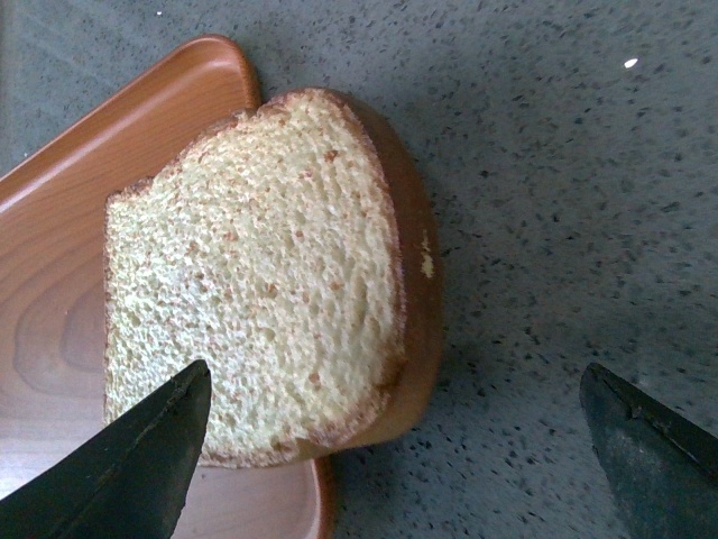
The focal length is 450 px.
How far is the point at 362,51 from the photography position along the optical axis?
0.559 ft

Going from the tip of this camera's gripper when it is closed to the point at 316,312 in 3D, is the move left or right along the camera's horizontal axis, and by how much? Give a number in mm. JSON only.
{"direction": "left", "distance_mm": 19}

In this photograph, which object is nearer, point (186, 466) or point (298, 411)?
point (186, 466)

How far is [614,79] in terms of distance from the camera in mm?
128

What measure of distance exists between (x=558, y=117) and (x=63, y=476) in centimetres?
14.6

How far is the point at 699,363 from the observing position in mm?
109

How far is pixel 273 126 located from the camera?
13.3 cm

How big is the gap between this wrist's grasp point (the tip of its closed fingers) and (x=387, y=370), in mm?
2

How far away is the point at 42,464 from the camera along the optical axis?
214 mm

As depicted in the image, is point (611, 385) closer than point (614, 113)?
Yes

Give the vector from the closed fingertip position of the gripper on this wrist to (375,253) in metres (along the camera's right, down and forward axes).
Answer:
(-0.004, -0.028, 0.006)

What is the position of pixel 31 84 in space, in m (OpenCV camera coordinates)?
(-0.213, -0.124, 0.288)

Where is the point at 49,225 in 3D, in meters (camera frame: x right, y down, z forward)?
(-0.171, -0.027, 0.244)

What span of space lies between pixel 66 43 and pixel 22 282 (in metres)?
0.15

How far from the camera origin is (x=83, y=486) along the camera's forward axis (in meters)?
0.06

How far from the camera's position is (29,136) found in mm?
277

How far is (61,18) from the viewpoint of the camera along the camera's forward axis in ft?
0.94

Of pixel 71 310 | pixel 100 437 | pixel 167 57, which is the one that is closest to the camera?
pixel 100 437

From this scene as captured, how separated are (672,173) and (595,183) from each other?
0.02 m

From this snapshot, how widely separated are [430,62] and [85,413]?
0.21m

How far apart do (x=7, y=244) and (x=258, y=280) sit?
0.22 metres

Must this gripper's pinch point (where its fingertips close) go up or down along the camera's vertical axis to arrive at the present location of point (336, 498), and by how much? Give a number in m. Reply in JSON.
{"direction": "down", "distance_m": 0.050}

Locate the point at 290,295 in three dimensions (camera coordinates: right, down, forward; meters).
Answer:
(-0.019, 0.006, 0.121)

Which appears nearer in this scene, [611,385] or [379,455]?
[611,385]

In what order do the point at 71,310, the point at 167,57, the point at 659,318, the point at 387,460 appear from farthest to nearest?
the point at 71,310 > the point at 167,57 > the point at 387,460 > the point at 659,318

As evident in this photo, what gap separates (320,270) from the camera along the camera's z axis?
0.379 feet

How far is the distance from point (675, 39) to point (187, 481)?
166mm
